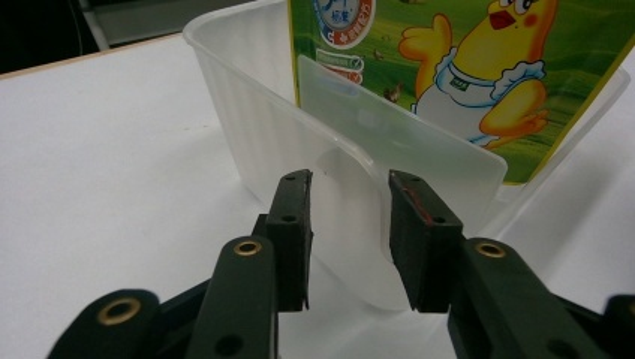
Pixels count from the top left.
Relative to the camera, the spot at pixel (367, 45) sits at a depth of 150 millimetres.
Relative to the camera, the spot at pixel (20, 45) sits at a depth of 1161 millimetres.
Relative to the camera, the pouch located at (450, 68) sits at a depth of 137 millimetres.
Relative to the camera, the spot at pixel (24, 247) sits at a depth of 167 millimetres.
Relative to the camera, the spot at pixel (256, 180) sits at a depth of 181 millimetres.
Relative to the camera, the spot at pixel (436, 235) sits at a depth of 73 millimetres.
